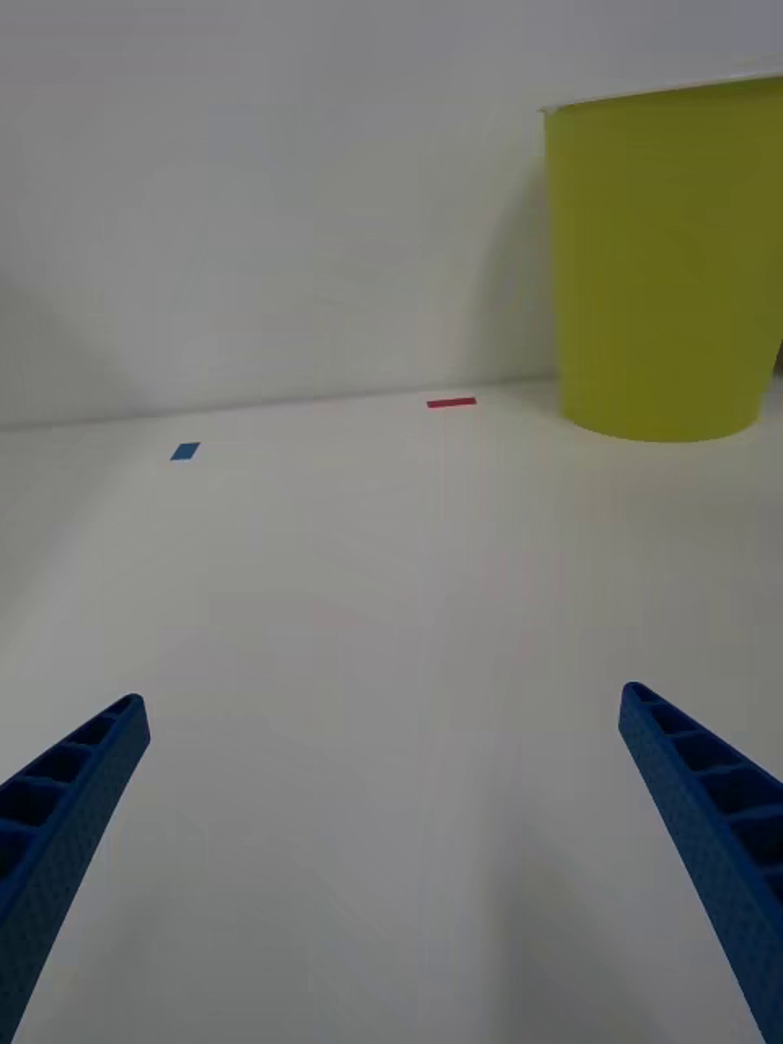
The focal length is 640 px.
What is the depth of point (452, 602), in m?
0.34
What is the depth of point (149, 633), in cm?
33.9
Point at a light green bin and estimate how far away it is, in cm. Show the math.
Pixel: (667, 261)
Endpoints: (663, 92), (663, 441)
Size in pixels = 441 - 92 = 349 px
Physical size: about 22.9 cm
Depth = focal length * physical size / size in pixels = 640 * 22.9 / 349 = 42.0 cm
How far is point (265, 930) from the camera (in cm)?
20.0
